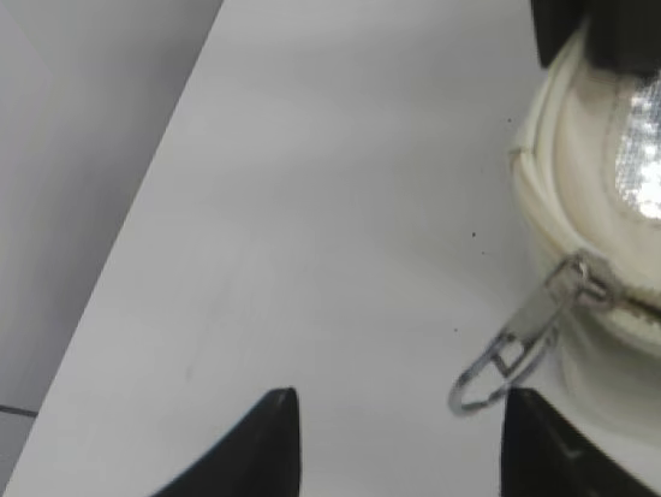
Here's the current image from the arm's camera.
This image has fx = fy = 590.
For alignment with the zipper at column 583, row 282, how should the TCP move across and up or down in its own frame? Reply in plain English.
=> It's 3.5 centimetres right and 3.3 centimetres up in the gripper's frame.
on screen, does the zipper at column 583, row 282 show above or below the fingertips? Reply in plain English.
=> In the picture, the zipper at column 583, row 282 is above the fingertips.
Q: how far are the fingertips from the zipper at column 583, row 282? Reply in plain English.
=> approx 4.9 centimetres
